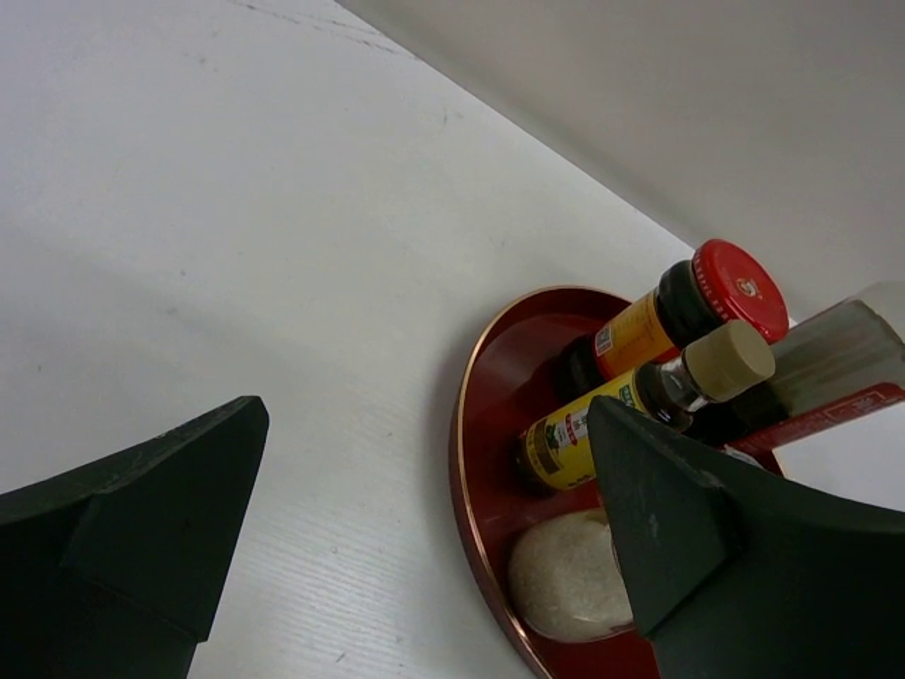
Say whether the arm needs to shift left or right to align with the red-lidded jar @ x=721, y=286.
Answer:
Right
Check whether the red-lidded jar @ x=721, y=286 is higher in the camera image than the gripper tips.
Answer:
Yes
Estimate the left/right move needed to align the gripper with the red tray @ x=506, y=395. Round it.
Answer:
Right by 2 in
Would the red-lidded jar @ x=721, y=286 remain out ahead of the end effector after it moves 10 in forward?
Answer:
No
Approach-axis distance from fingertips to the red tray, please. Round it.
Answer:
Around 5 in
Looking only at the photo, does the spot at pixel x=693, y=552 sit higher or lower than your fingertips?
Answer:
Lower
